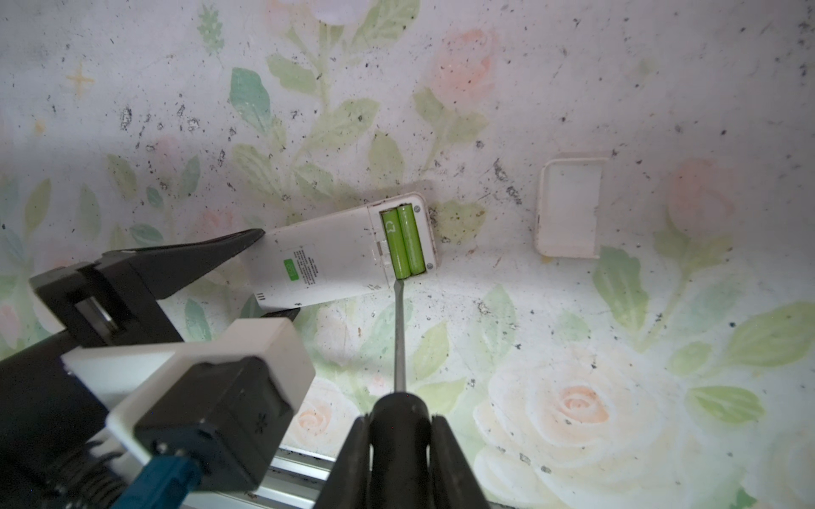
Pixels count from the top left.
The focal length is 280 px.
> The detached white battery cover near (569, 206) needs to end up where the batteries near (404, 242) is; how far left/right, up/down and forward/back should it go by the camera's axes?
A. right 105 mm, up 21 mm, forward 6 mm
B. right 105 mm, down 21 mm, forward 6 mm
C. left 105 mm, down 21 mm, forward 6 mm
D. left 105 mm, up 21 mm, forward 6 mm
C. left 105 mm, down 21 mm, forward 6 mm
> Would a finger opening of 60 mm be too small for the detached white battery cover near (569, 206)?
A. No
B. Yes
A. No
